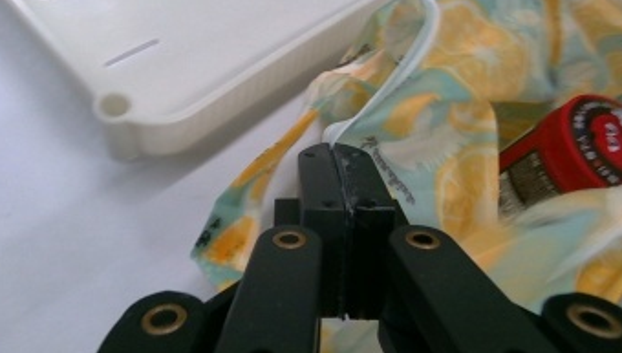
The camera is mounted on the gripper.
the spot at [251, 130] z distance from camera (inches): 9
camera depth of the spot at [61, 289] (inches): 6
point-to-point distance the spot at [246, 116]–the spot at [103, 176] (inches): 3
